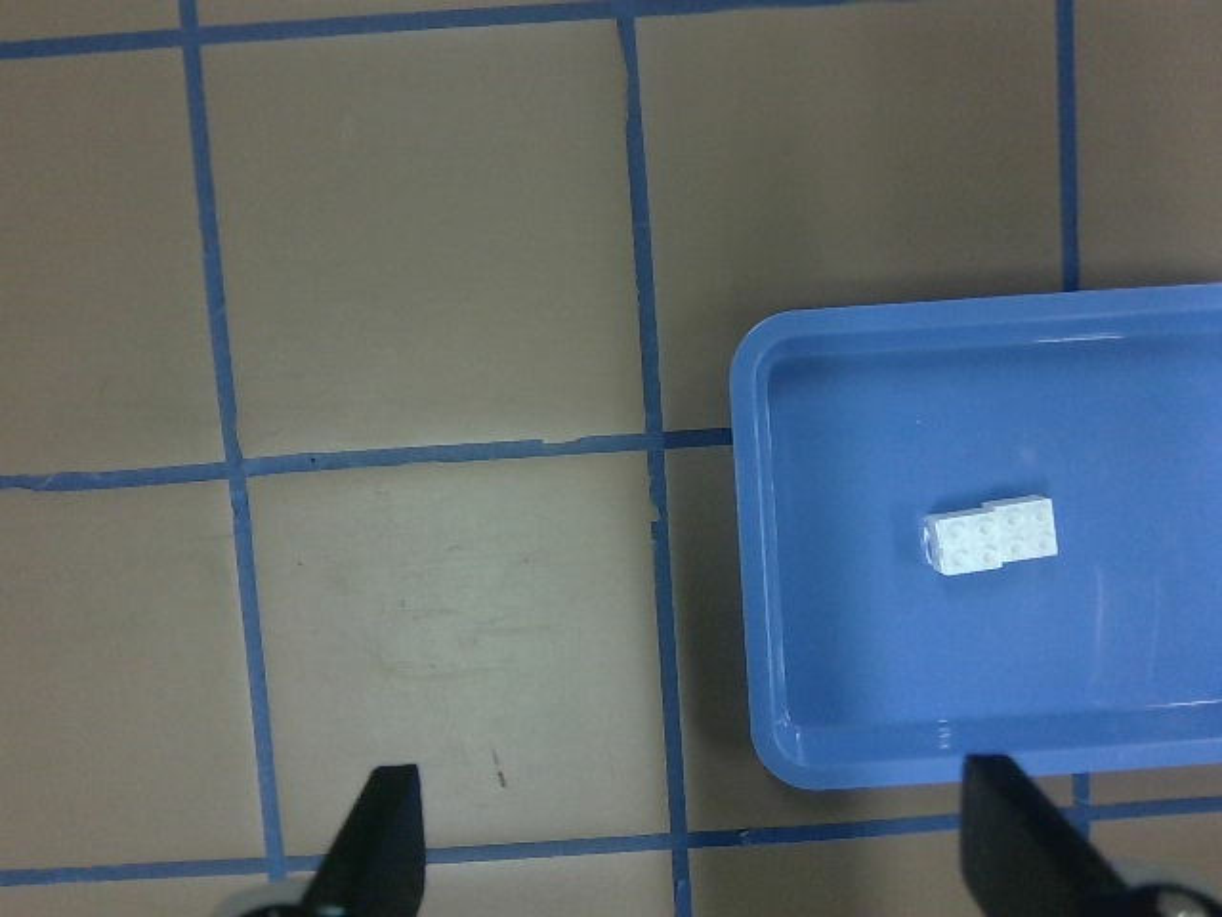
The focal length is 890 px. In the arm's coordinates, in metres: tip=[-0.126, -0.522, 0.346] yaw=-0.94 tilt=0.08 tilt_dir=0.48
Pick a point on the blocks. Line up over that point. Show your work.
Blocks: pixel (988, 537)
Where the gripper would land: (635, 538)
Error right in the image ≈ 0.195 m
Error up in the image ≈ -0.001 m
Image right, in the arm's axes = (cos(yaw), sin(yaw)) = (cos(-0.94), sin(-0.94)) = (0.590, -0.808)
Image up, in the arm's axes = (-sin(yaw), cos(yaw)) = (0.808, 0.590)
Move = error right · image right + error up · image up = 0.195 · (0.590, -0.808) + (-0.001) · (0.808, 0.590) = (0.114, -0.158) m
Goal = tip + move = (-0.126, -0.522) + (0.114, -0.158) = (-0.012, -0.680) m
Length of the move = √(0.114² + (-0.158)²) = 0.195 m
Lined up before moving (within 0.02 m)? 0.195 ≥ 0.02, so no
